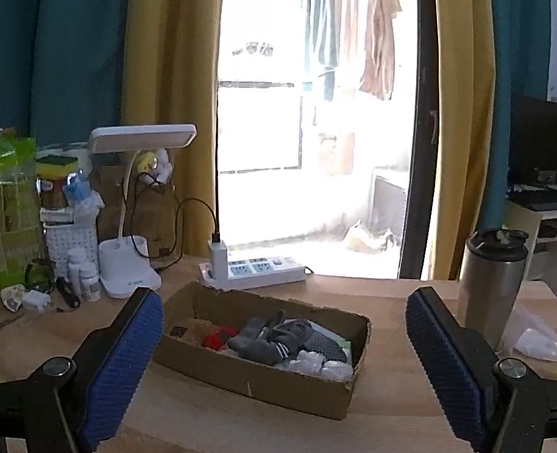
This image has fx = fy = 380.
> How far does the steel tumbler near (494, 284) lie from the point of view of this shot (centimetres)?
40.9 centimetres.
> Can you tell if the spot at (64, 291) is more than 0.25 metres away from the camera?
Yes
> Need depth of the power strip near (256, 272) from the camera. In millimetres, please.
About 669 millimetres.
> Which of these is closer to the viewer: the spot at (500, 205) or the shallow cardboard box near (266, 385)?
the shallow cardboard box near (266, 385)
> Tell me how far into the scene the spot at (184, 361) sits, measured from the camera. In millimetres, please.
Around 424 millimetres.
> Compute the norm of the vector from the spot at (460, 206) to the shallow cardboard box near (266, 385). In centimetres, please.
Roughly 92.3 centimetres in a straight line.
